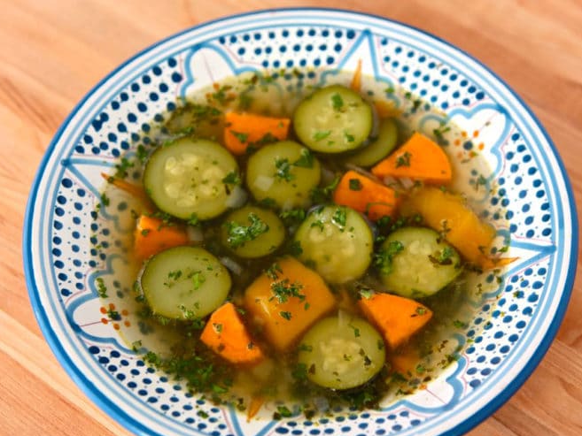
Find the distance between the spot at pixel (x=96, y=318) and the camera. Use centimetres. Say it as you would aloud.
thirty-five centimetres

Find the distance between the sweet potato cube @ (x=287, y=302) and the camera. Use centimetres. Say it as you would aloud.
thirty-seven centimetres

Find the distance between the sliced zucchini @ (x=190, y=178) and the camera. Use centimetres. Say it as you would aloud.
thirty-nine centimetres

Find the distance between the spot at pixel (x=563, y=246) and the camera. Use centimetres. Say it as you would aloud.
thirty-four centimetres

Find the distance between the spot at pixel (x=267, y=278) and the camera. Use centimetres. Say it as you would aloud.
thirty-seven centimetres

